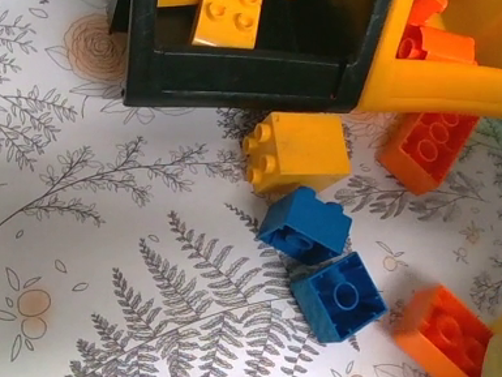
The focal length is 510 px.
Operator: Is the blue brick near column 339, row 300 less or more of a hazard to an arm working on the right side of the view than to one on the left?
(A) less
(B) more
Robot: (B) more
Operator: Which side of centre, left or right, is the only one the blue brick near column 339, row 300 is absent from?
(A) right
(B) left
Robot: (B) left
